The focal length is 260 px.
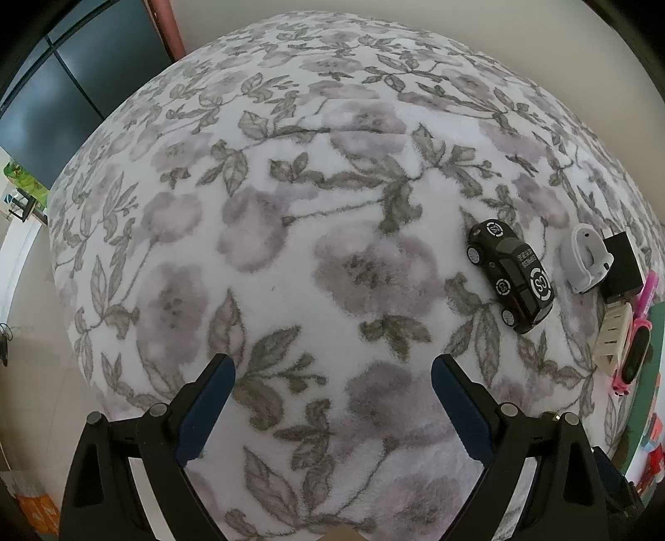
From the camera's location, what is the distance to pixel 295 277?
0.145 meters

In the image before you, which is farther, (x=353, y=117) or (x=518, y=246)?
(x=353, y=117)

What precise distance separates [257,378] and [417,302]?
3.88 inches

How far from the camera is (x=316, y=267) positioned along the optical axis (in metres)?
0.146

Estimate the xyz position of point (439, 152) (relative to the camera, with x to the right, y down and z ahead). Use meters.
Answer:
(0.084, -0.104, 0.167)

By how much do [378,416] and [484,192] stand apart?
0.168 m

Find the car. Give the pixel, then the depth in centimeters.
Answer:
(511, 274), 11.8 centimeters

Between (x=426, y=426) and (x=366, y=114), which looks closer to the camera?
(x=426, y=426)

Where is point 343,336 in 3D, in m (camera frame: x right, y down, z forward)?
(0.006, 0.027, 0.135)

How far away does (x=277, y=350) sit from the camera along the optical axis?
134mm

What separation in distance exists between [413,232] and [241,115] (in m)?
0.196

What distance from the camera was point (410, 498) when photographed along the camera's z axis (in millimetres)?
105

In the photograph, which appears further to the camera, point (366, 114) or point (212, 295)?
point (366, 114)

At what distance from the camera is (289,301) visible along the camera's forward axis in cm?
14.2

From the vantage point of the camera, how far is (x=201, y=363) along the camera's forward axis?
13.4 cm

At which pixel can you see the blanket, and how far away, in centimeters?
(290, 207), 15.9 centimeters

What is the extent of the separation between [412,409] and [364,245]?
0.097 meters

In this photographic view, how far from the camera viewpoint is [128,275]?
0.507 ft

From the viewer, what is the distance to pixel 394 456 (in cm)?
11.4
